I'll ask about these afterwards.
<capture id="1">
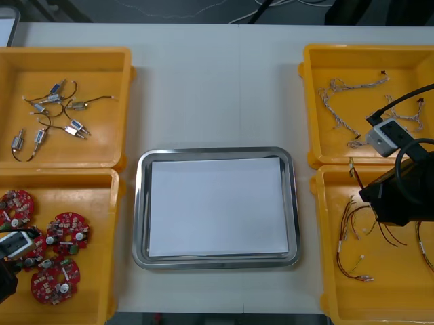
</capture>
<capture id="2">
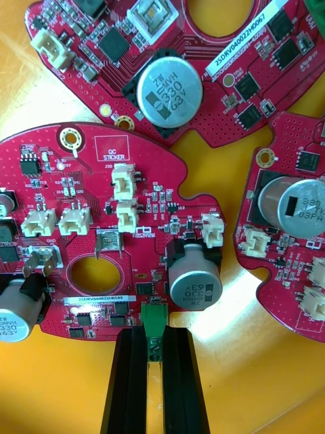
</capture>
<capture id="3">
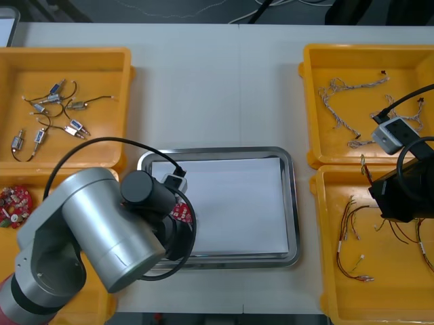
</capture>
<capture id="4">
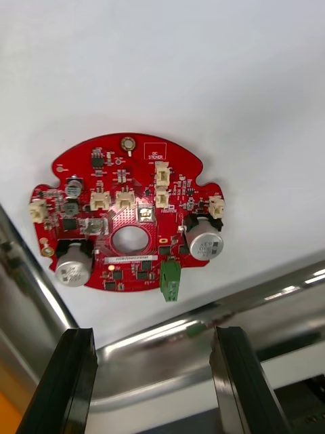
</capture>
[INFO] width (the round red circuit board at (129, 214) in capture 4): 9.0 cm
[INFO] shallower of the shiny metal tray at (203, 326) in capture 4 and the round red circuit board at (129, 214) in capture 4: The round red circuit board
